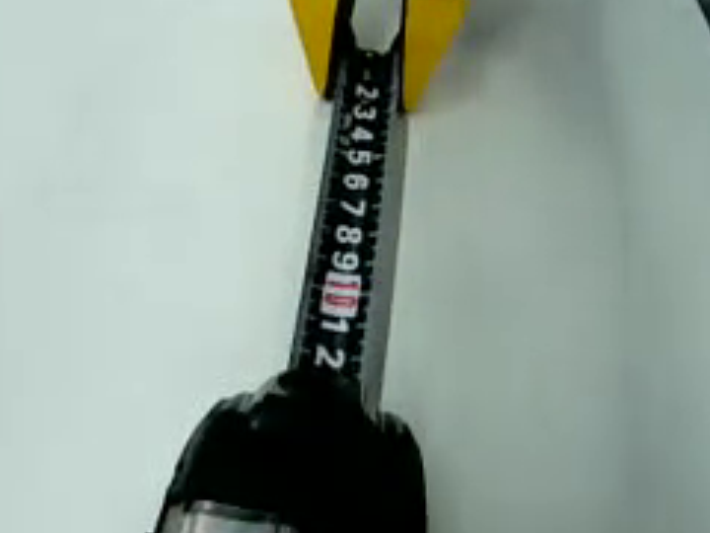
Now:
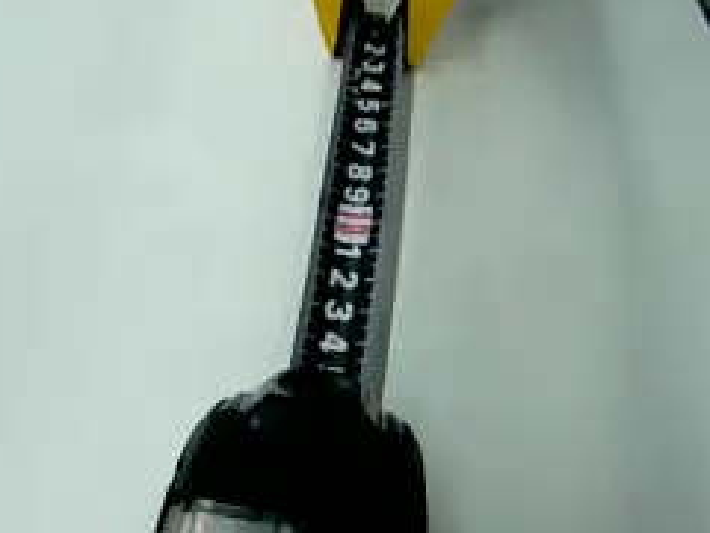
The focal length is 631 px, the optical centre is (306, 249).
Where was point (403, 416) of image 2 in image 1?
[403, 416]
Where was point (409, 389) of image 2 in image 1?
[408, 391]
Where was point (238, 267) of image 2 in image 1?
[235, 269]
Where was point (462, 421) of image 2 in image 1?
[461, 422]
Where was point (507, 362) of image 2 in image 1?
[505, 363]
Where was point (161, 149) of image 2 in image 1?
[158, 150]
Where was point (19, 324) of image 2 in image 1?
[17, 326]
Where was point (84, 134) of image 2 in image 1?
[81, 135]
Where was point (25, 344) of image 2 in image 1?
[23, 347]
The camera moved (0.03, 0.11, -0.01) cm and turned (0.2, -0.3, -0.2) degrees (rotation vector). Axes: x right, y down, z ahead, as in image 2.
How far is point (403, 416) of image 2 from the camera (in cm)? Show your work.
In image 1: (403, 416)
Lens distortion: small
With the camera's turn undone = (403, 416) rotated by (-0.2, 0.3, 0.2) degrees = (406, 419)
Parallax in x = 406 − 403 = 3 px, too small to triangulate
Estimated depth ≈ 17.6 cm
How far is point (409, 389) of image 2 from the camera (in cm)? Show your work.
In image 1: (408, 391)
Lens distortion: small
With the camera's turn undone = (408, 391) rotated by (-0.2, 0.3, 0.2) degrees = (411, 394)
Parallax in y = 394 − 389 = 5 px, too small to triangulate
Estimated depth ≈ 18.0 cm
